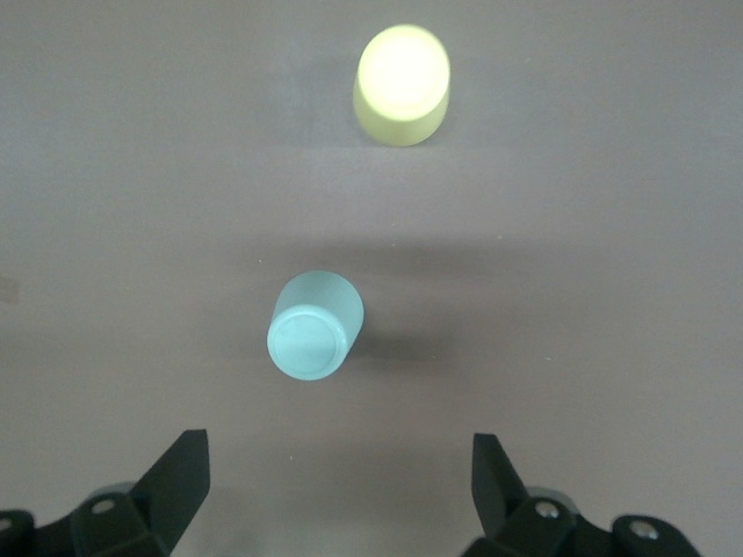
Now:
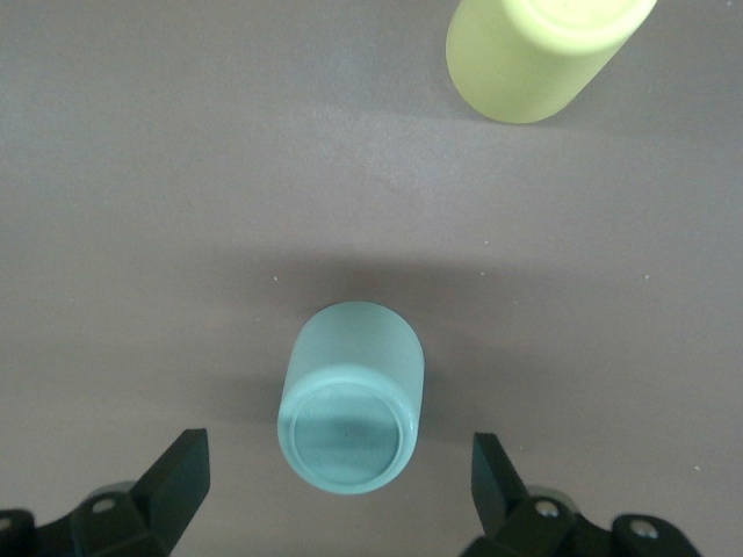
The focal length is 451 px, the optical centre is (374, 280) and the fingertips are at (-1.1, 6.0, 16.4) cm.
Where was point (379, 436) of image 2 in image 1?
[324, 344]
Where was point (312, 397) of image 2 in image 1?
[285, 324]
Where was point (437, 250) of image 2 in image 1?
[362, 232]
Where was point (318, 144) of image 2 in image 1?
[277, 171]
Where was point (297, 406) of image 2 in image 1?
[277, 331]
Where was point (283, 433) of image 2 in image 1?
[271, 347]
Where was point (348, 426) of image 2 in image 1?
[307, 340]
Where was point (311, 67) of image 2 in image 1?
[267, 122]
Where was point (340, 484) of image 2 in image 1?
[305, 373]
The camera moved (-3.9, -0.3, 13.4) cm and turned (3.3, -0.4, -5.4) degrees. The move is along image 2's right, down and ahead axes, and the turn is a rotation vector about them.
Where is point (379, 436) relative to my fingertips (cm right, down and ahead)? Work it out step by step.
Match in image 1: (324, 344)
Lens distortion: small
Corrected for the turn = (324, 344) rotated by (-3.3, 0.4, 5.4) degrees = (320, 366)
Parallax in y = 366 − 436 = -70 px
Pixels from centre = 366 − 280 = 86 px
Depth = (focal length × move down − pixels from centre × move ahead) ÷ parallax = (451 × (-0.3) − 86 × 13.4) ÷ (-70) = (-135.3 − 1152.4) ÷ (-70) = -1287.7 ÷ (-70) = 18.4 cm
Right of the camera = (x − centre x) × depth ÷ focal length = (379 − 374) × 18.4 ÷ 451 = 0.2 cm
Down from the camera = (y − centre y) × depth ÷ focal length = (436 − 280) × 18.4 ÷ 451 = 6.4 cm
From the fingertips = (right, down, depth) − fingertips = (0.2, 6.4, 18.4) − (-1.1, 6.0, 16.4) = (1.3, 0.4, 2.0) cm
Would closing now pinch that exact spot? no
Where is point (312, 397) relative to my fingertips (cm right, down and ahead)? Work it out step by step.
Match in image 1: (285, 324)
Lens distortion: small
Corrected for the turn = (285, 324) rotated by (-3.3, 0.4, 5.4) degrees = (283, 342)
Parallax in y = 342 − 397 = -55 px
Pixels from centre = 342 − 280 = 62 px
Depth = (focal length × move down − pixels from centre × move ahead) ÷ parallax = (451 × (-0.3) − 62 × 13.4) ÷ (-55) = (-135.3 − 830.8) ÷ (-55) = -966.1 ÷ (-55) = 17.6 cm
Right of the camera = (x − centre x) × depth ÷ focal length = (312 − 374) × 17.6 ÷ 451 = -2.4 cm
Down from the camera = (y − centre y) × depth ÷ focal length = (397 − 280) × 17.6 ÷ 451 = 4.6 cm
From the fingertips = (right, down, depth) − fingertips = (-2.4, 4.6, 17.6) − (-1.1, 6.0, 16.4) = (-1.3, -1.4, 1.2) cm
Would closing now pinch that exact spot? maybe
